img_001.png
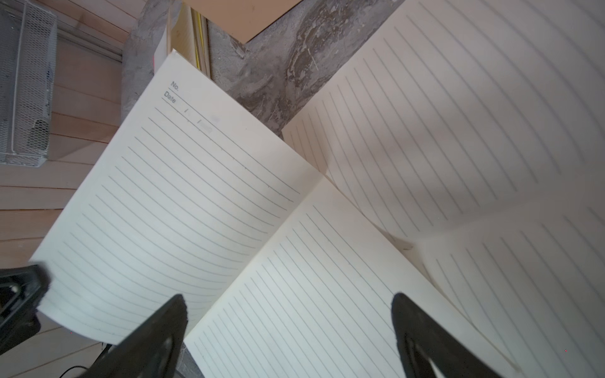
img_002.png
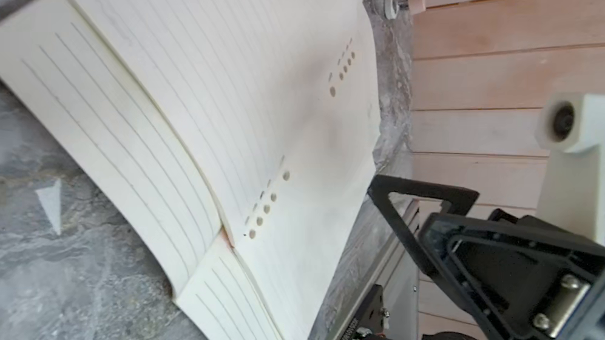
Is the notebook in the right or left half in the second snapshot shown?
left

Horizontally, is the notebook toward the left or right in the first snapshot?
right

